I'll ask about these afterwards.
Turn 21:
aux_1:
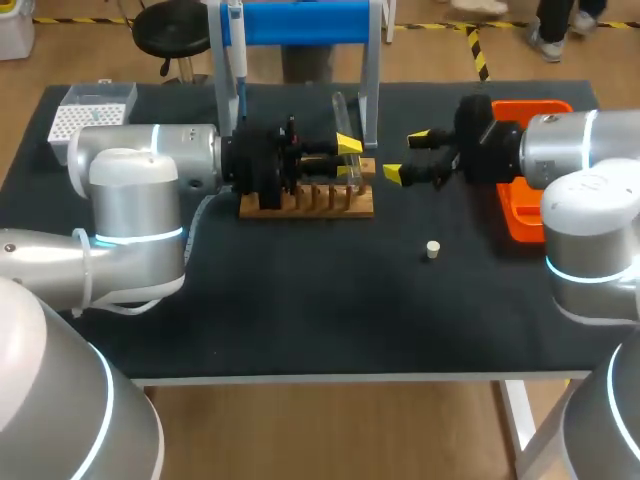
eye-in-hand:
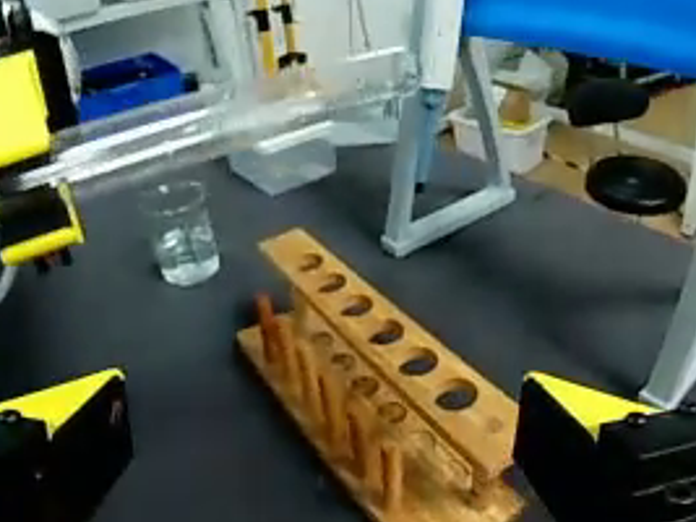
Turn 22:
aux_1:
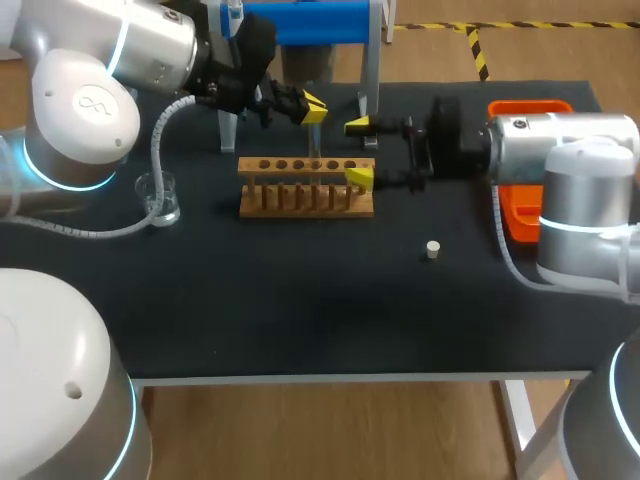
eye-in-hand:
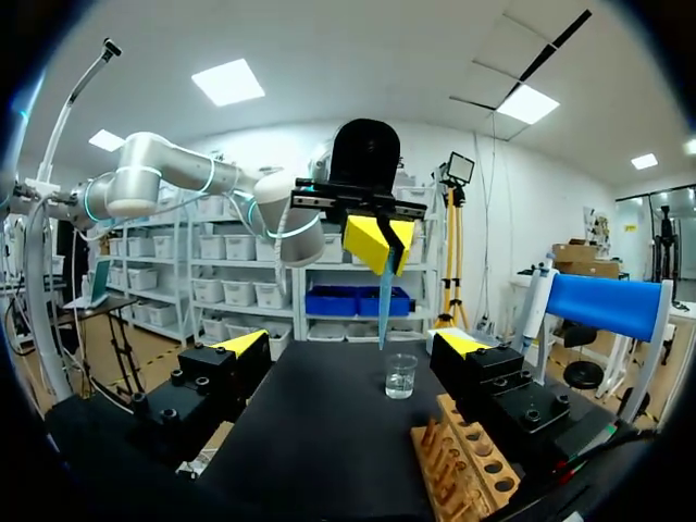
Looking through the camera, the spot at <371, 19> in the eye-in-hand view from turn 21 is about two thousand six hundred sixty-seven millimetres away.
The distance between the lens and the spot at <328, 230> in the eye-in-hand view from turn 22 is two thousand two hundred eighty millimetres.
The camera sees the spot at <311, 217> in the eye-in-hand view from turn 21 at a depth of five hundred ninety-nine millimetres.
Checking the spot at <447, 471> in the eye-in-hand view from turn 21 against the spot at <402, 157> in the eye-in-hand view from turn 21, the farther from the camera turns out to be the spot at <402, 157> in the eye-in-hand view from turn 21.
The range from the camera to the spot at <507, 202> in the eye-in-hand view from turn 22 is two thousand three hundred ninety-six millimetres.
